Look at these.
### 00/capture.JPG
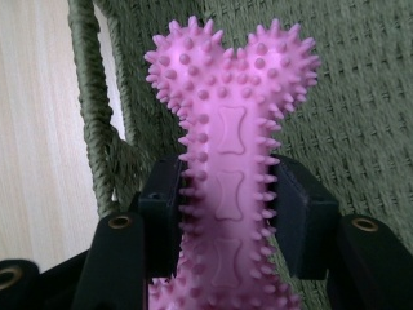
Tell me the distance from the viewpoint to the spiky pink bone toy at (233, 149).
8.1 centimetres
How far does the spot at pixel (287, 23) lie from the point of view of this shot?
22.7 centimetres
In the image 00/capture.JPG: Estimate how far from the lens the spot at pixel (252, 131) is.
8.2 centimetres
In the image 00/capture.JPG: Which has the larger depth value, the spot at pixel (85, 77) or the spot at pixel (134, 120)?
the spot at pixel (134, 120)
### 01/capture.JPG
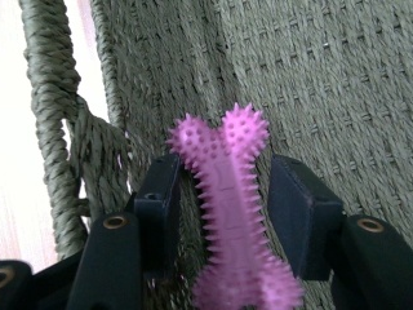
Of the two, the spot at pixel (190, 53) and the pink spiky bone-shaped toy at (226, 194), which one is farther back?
the spot at pixel (190, 53)
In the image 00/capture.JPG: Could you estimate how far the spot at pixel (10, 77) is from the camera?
25.6 centimetres
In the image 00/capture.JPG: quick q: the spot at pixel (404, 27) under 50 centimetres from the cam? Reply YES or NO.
YES
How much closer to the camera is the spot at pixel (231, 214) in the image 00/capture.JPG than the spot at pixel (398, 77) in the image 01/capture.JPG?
9.3 centimetres
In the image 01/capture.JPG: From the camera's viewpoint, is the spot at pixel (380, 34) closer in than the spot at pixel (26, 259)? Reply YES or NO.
YES
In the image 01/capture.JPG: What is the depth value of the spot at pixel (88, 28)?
21.5 centimetres
